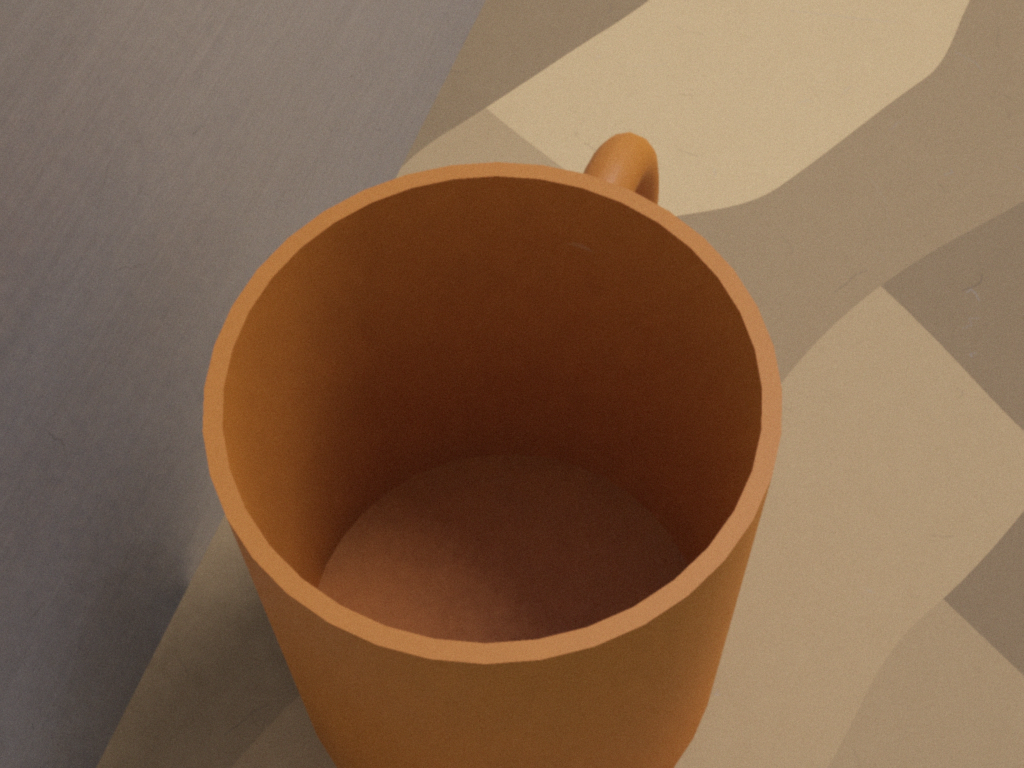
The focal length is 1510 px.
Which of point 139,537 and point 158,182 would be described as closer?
point 158,182

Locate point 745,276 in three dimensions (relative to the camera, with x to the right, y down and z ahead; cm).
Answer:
(5.6, -2.6, 36.4)

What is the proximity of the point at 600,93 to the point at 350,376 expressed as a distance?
0.143 meters

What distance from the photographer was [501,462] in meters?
0.335

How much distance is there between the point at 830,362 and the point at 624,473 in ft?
0.203

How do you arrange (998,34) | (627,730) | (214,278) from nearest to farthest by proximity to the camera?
1. (627,730)
2. (214,278)
3. (998,34)

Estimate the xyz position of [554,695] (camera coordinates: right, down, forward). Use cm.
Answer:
(0.6, 4.6, 22.2)

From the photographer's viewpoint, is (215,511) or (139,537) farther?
(215,511)

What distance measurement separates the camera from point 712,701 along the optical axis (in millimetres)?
310

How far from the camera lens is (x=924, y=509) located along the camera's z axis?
1.086 feet

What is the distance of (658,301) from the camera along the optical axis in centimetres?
26.3

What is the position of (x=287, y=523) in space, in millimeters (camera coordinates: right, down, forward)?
(-43, 26, 286)

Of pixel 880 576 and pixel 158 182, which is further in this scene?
pixel 880 576

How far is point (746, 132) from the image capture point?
15.23 inches

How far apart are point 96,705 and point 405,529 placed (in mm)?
73

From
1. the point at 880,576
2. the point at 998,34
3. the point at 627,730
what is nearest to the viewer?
the point at 627,730

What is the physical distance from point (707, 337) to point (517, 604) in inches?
3.48

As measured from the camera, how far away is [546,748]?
24.3 centimetres

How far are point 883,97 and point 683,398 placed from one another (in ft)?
0.499

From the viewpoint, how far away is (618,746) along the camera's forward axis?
256 millimetres

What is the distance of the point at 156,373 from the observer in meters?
0.278

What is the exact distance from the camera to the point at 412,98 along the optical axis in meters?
0.376

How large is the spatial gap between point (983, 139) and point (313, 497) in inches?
7.88
